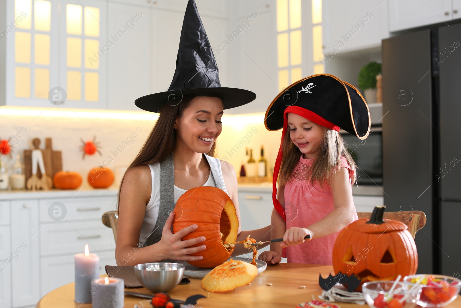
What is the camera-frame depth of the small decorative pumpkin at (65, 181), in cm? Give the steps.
Opposite edges: (53, 179), (82, 181)
True size parallel to the image plane: about 23.8 cm
Apparent size = sqrt((82 - 53)^2 + (181 - 179)^2) = 29 px
Focal length: about 430 px
Distance from the camera = focal length * true size / apparent size = 430 * 23.8 / 29 = 352.9 cm
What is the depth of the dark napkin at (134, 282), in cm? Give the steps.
Opposite edges: (108, 276), (189, 279)
True size parallel to the image plane: about 21.0 cm
Apparent size = sqrt((189 - 108)^2 + (279 - 276)^2) = 81 px
Distance from the camera = focal length * true size / apparent size = 430 * 21.0 / 81 = 111.5 cm
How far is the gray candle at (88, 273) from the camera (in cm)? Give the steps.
Opposite edges: (86, 244), (86, 303)
True size parallel to the image plane: about 13.3 cm
Apparent size = 303 - 244 = 59 px
Distance from the camera = focal length * true size / apparent size = 430 * 13.3 / 59 = 96.9 cm
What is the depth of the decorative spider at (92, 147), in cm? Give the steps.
Opposite edges: (95, 136), (99, 154)
True size parallel to the image plane: about 16.9 cm
Apparent size = sqrt((99 - 95)^2 + (154 - 136)^2) = 18 px
Distance from the camera = focal length * true size / apparent size = 430 * 16.9 / 18 = 403.7 cm
